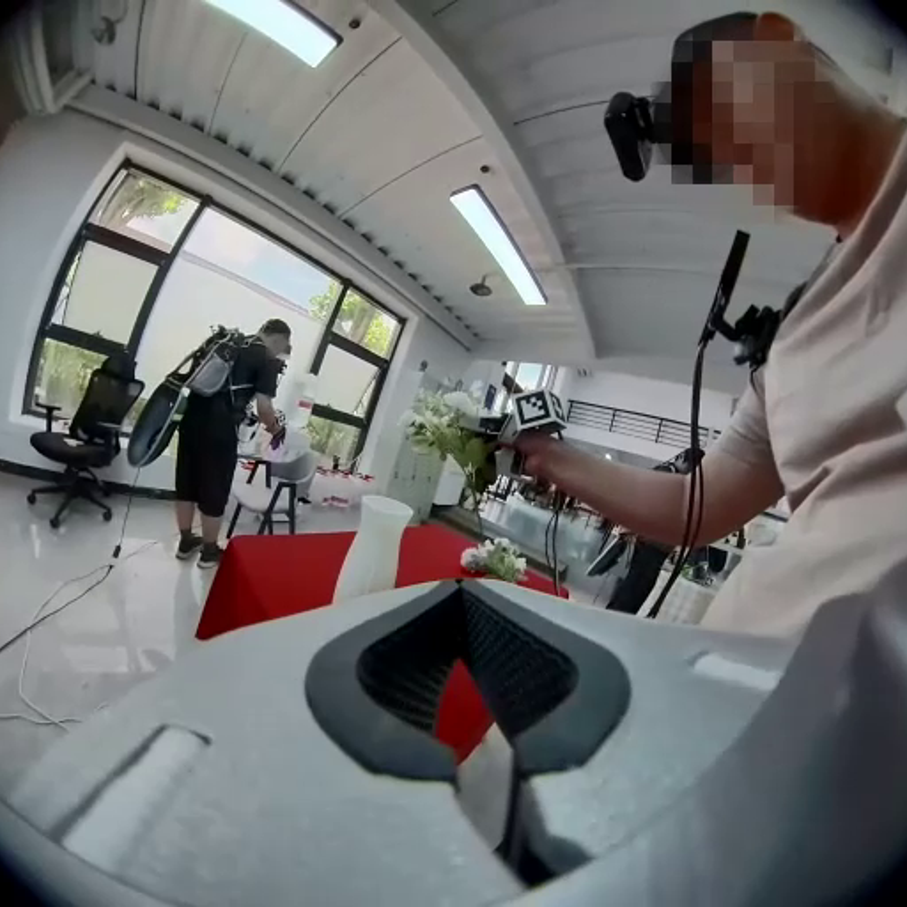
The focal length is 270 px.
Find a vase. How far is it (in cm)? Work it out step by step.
Pixel: (374, 546)
Edge pixels: (351, 546), (398, 559)
Apparent size = √((398 - 351)² + (559 - 546)²) = 49 px
Physical size ≈ 7.0 cm
Distance = focal length · physical size / apparent size = 270 · 7.0 / 49 = 38.6 cm
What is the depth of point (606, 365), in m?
3.01
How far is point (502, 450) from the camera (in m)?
0.47
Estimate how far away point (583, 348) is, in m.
3.14
